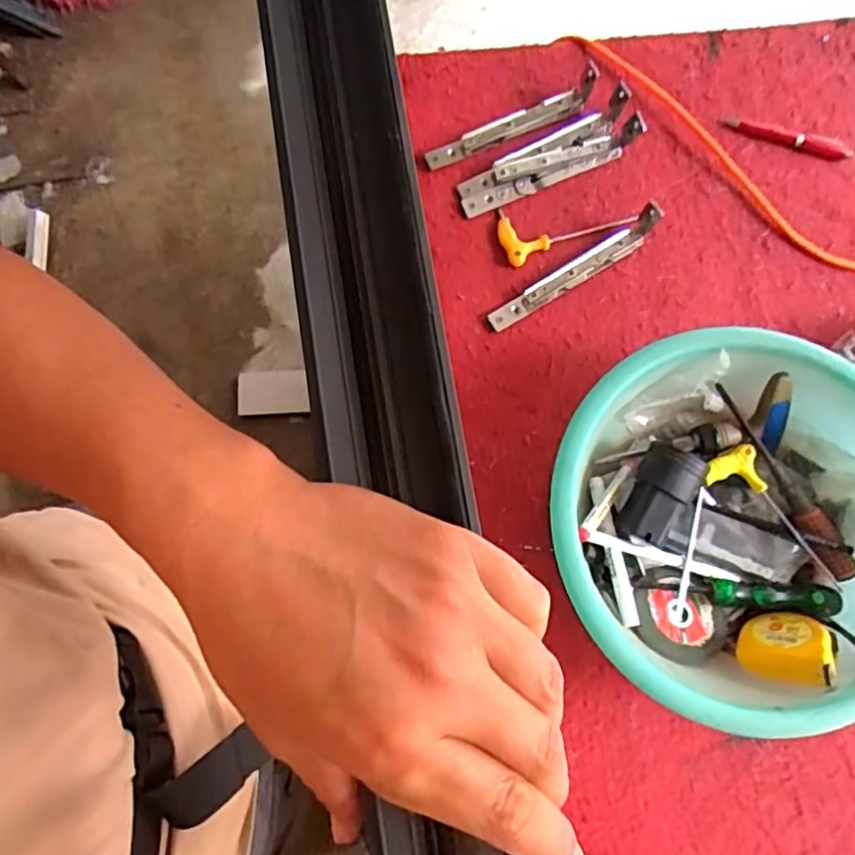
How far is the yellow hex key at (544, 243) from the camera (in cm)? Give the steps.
Edge pixels: (497, 214), (637, 219)
Real span parallel to the image plane ~ 15.0 cm
Span in pixels = sqrt((637 - 497)**2 + (219 - 214)**2) = 140 px
Focal length ~ 630 px
Distance from the camera = focal length * real span / span in pixels = 630 * 15.0 / 140 = 67.5 cm
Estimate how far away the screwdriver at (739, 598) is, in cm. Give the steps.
Edge pixels: (638, 586), (842, 599)
Real span parallel to the image plane ~ 18.2 cm
Span in pixels = sqrt((842 - 638)**2 + (599 - 586)**2) = 204 px
Distance from the camera = focal length * real span / span in pixels = 630 * 18.2 / 204 = 56.2 cm
